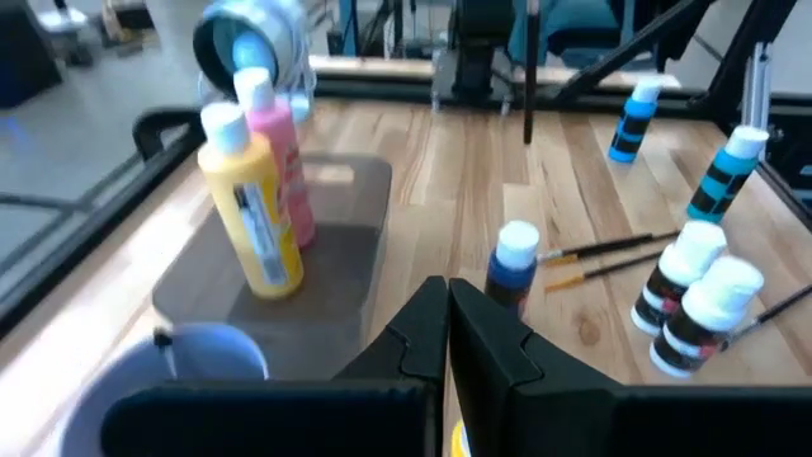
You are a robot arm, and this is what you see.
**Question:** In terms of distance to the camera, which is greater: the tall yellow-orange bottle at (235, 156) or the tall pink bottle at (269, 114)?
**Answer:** tall pink bottle

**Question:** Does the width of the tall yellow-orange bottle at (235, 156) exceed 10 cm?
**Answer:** no

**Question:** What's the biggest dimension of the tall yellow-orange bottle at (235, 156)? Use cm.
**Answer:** 16

